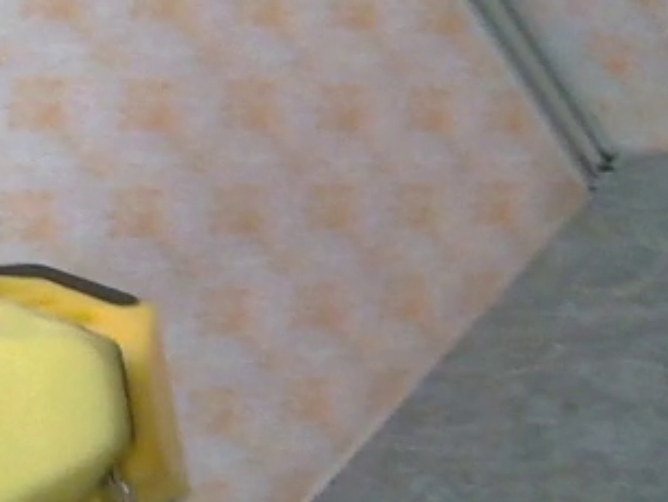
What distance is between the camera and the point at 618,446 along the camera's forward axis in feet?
1.904

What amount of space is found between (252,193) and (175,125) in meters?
0.094

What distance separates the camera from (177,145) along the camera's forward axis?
76.4cm

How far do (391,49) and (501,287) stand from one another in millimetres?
272

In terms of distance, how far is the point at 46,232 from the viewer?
0.718 m

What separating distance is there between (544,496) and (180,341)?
1.155ft

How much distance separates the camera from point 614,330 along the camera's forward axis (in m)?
0.680

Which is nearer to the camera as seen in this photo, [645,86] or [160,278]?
[160,278]

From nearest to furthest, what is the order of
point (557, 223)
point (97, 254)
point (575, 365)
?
point (575, 365), point (97, 254), point (557, 223)

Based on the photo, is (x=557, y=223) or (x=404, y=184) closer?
(x=404, y=184)

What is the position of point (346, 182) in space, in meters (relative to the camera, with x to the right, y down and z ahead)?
(0.010, -0.065, 0.837)

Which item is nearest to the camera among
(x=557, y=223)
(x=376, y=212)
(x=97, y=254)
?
(x=97, y=254)

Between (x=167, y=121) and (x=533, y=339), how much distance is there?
0.370m

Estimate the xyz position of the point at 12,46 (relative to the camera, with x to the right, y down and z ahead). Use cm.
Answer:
(-26.8, -17.0, 69.8)

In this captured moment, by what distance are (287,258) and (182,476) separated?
68.8 centimetres

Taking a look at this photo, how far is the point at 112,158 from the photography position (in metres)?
0.740

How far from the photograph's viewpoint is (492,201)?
0.910 metres

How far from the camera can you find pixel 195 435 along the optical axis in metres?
0.787

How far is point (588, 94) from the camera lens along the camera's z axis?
904 mm

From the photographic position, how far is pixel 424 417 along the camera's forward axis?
2.443 feet

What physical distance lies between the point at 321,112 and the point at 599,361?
0.341m

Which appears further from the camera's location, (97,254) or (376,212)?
(376,212)

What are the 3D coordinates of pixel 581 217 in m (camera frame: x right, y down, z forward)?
(0.234, -0.031, 0.845)
